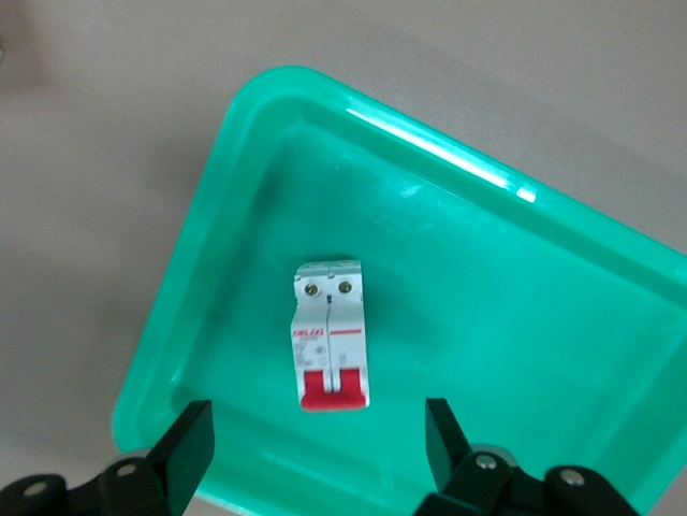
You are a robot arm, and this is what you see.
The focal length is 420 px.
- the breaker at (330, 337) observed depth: 0.20 m
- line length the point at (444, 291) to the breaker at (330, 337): 0.09 m
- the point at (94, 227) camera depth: 0.25 m
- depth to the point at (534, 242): 0.25 m
